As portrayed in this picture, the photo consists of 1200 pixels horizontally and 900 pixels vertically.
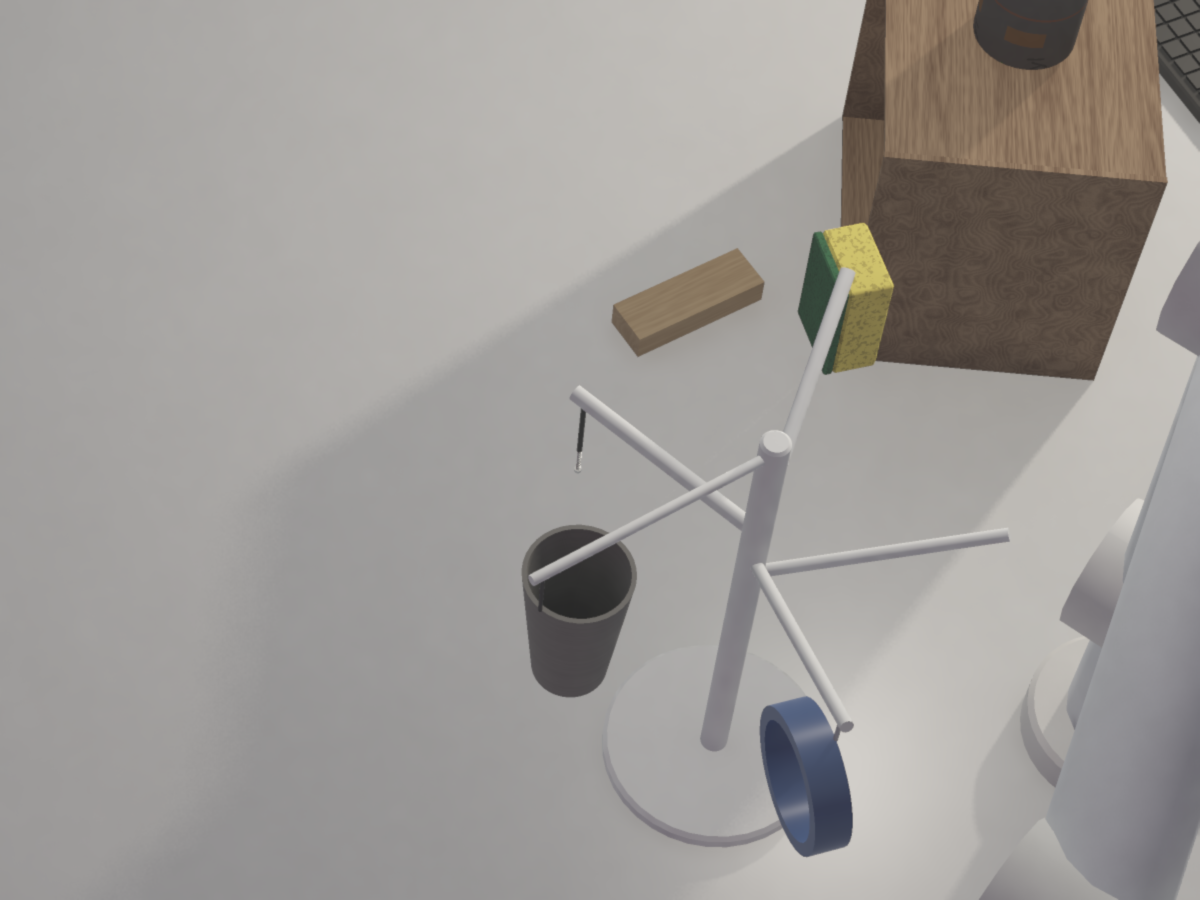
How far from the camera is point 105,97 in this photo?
2186mm

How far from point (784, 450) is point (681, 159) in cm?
67.3

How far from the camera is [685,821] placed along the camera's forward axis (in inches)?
72.17

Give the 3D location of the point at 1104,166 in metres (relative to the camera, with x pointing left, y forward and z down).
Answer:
(-0.360, 1.893, -0.202)

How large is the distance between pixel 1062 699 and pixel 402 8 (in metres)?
0.836

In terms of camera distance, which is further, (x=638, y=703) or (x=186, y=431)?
(x=186, y=431)

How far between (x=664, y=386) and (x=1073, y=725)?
418mm

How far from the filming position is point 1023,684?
1.928 metres

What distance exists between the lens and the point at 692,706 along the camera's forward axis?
1.884 metres

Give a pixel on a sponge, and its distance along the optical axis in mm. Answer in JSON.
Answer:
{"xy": [860, 299], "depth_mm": 1688}

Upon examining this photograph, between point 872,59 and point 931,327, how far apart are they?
254 mm

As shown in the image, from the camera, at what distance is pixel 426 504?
1982mm

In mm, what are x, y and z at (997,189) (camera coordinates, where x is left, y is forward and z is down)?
(-286, 1905, -187)

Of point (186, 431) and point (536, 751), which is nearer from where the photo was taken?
point (536, 751)

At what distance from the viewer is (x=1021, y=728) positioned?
1899mm

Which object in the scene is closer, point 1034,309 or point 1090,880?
point 1090,880

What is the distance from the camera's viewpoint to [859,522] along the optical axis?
199.8cm

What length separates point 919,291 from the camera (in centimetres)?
200.8
